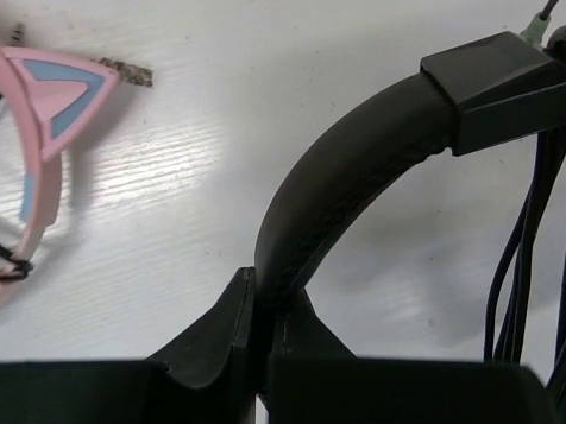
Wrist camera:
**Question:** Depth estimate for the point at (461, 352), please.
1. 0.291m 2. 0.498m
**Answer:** 1

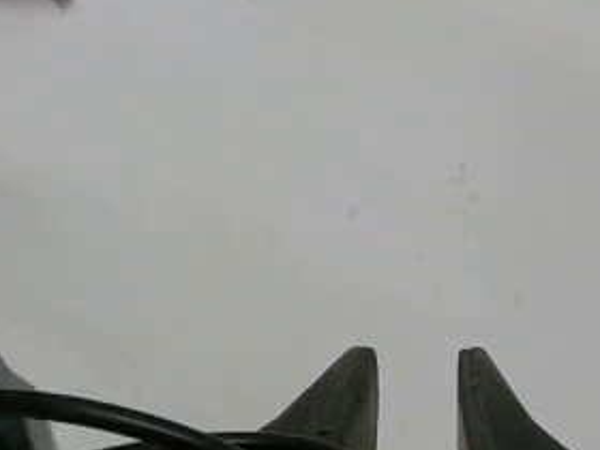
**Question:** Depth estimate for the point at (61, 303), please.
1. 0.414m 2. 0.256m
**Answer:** 1

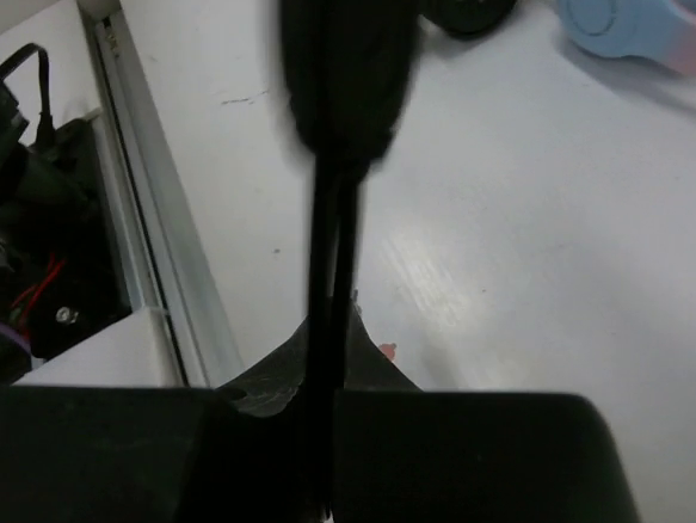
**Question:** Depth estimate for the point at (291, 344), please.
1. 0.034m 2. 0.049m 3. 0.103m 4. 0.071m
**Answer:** 3

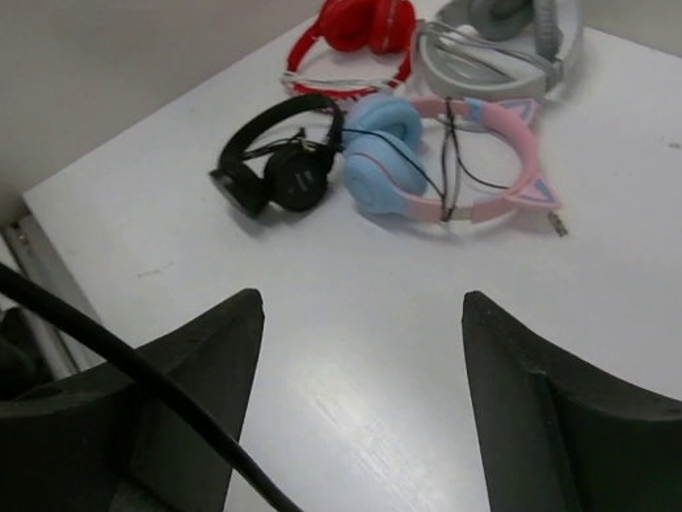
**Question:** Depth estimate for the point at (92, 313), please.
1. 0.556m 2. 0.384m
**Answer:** 1

